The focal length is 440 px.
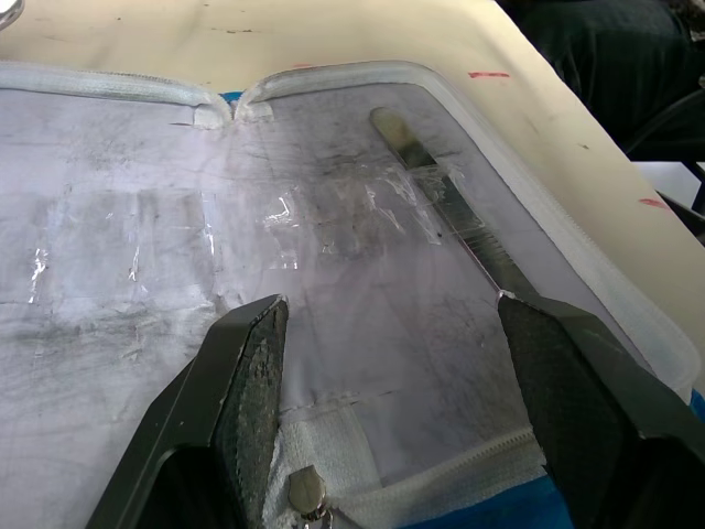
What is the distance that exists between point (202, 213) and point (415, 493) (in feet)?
0.284

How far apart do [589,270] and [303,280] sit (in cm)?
7.9

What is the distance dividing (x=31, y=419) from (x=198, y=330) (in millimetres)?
34

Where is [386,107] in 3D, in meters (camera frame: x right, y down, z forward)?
(0.012, -0.059, 0.163)

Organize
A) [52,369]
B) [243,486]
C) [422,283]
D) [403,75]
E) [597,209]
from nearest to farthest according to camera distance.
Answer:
[243,486]
[52,369]
[422,283]
[597,209]
[403,75]

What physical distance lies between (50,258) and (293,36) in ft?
0.544

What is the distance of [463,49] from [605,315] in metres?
0.167

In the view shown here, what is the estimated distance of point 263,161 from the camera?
136 mm

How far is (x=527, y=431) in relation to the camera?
8.6 centimetres

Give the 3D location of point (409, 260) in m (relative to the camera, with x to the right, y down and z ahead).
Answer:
(0.014, -0.001, 0.114)

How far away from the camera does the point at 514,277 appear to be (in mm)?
114

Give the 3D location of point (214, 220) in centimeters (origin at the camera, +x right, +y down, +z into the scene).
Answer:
(-3.8, -1.2, 11.7)

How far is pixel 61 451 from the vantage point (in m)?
0.076

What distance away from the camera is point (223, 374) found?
0.064 m

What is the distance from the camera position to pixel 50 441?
7.7 cm

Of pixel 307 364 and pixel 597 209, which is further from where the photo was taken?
pixel 597 209

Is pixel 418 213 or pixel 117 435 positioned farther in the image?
pixel 418 213

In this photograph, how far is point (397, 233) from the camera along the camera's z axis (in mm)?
120

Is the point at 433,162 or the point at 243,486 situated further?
the point at 433,162

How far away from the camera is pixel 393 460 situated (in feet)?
0.267

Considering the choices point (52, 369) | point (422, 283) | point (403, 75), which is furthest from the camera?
point (403, 75)

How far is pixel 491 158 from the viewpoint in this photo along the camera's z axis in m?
0.153

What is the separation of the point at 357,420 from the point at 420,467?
15mm
